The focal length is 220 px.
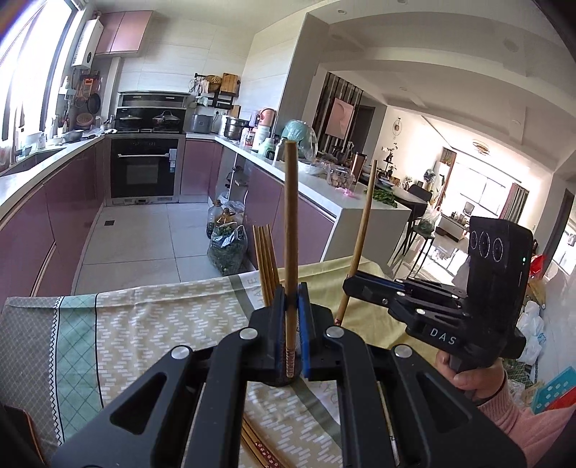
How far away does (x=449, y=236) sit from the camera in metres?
3.949

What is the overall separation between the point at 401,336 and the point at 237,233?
123.0 centimetres

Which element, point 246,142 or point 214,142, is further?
point 214,142

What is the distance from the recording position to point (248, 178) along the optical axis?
1617 mm

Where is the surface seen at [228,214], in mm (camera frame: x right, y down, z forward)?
(-469, -144, 1664)

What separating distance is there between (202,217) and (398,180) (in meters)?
4.375

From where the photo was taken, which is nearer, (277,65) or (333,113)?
(277,65)

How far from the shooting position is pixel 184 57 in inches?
70.19

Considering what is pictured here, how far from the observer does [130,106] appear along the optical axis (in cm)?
170.1

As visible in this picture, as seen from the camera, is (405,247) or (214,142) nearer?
(214,142)

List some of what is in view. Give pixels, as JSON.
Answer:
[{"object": "single brown wooden chopstick", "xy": [289, 229]}]

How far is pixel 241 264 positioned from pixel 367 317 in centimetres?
123.6

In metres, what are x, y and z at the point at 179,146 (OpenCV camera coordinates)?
(-1.122, -0.879, 1.939)

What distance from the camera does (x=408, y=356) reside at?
0.061 metres

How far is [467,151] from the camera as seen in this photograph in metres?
4.626

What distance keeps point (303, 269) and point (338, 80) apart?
373.6 centimetres

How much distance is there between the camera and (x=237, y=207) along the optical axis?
1714 mm

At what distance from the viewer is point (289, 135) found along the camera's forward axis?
1648mm
